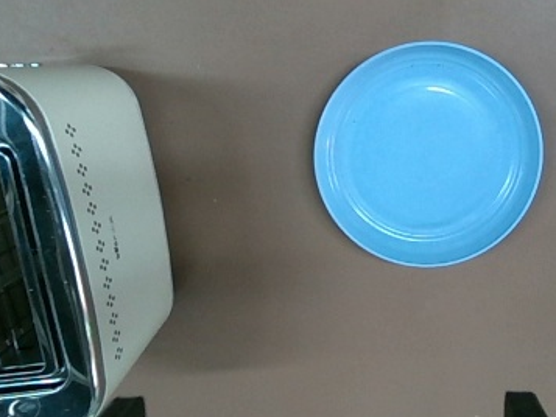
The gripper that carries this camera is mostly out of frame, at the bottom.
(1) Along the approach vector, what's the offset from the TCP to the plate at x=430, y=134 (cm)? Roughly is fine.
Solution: 38 centimeters in the pointing direction.
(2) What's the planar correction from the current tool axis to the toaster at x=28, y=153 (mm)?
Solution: It's 192 millimeters to the left and 61 millimeters up.
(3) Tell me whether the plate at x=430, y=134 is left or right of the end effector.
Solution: I'm going with right.
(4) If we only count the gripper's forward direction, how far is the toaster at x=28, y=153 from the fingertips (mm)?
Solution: Roughly 198 millimeters.
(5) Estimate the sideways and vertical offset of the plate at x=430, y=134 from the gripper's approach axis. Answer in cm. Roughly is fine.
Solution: Aligning the claw with the plate at x=430, y=134 in gripper coordinates takes 6 centimeters to the right and 7 centimeters up.
